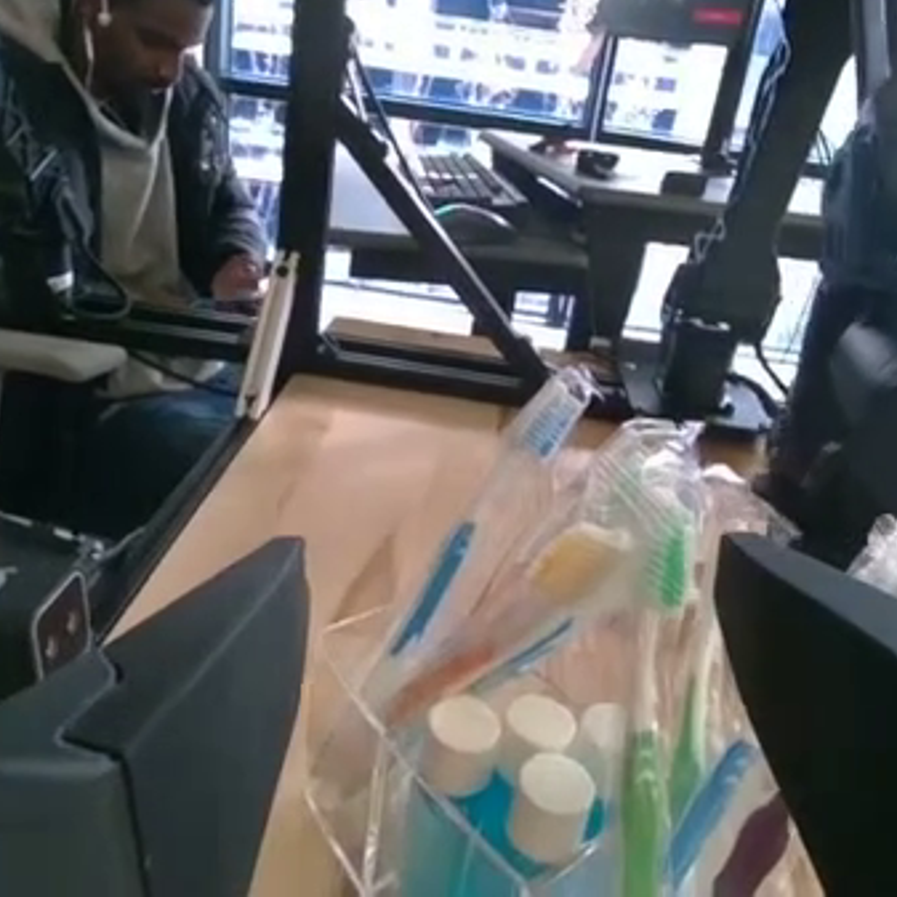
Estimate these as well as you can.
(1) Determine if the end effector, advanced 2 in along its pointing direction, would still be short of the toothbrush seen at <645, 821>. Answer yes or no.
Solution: yes
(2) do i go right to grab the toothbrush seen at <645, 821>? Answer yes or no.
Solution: yes
